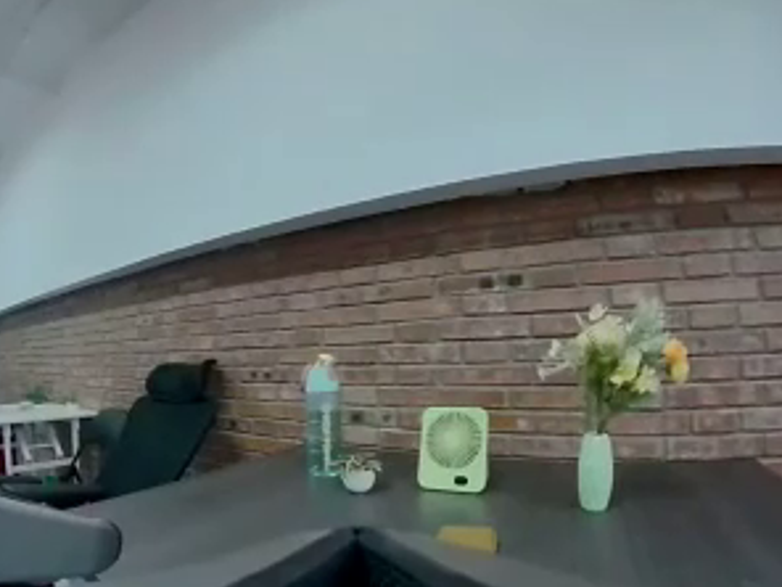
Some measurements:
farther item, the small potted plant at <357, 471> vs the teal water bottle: The teal water bottle
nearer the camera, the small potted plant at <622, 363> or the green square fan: The small potted plant
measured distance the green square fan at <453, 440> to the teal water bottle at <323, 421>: 11.1 inches
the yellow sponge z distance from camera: 19.3 inches
